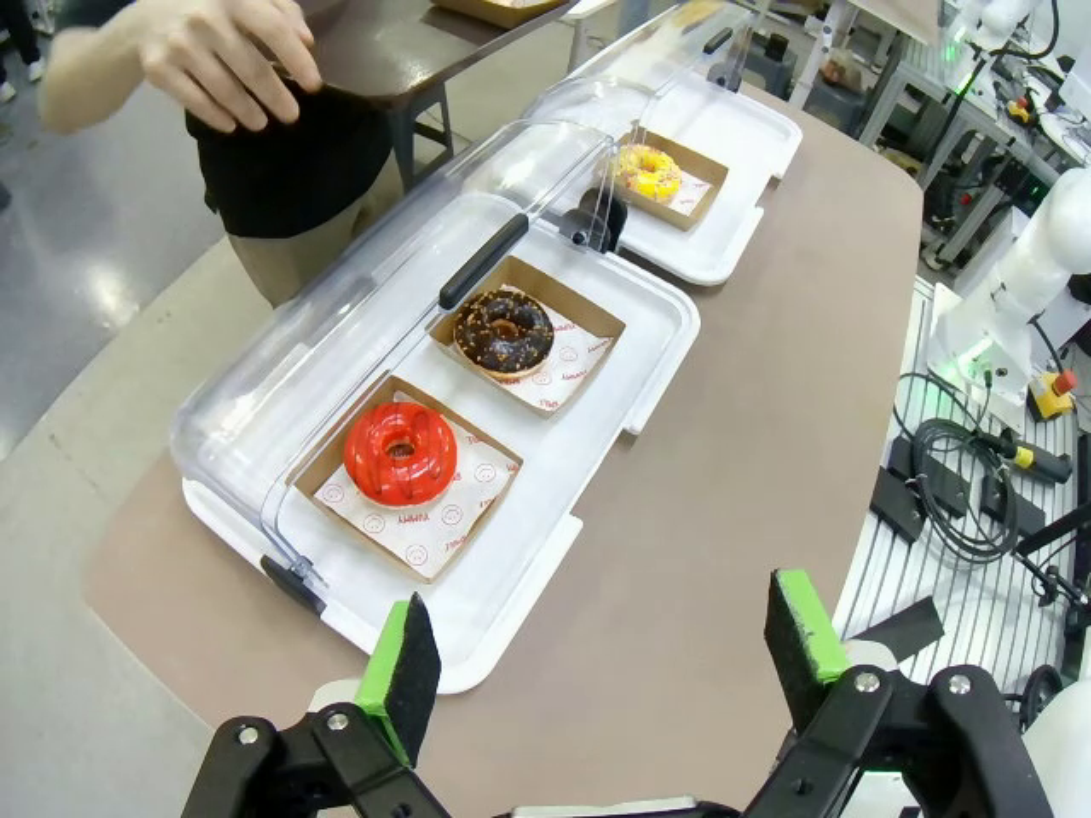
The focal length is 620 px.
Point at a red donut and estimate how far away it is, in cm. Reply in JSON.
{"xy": [399, 447], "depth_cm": 50.0}
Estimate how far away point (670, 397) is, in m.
0.592
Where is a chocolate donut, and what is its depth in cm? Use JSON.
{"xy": [502, 328], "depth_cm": 56.8}
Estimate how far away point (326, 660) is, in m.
0.432
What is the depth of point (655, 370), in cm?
57.6
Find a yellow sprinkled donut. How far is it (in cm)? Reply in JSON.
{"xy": [650, 171], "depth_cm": 71.7}
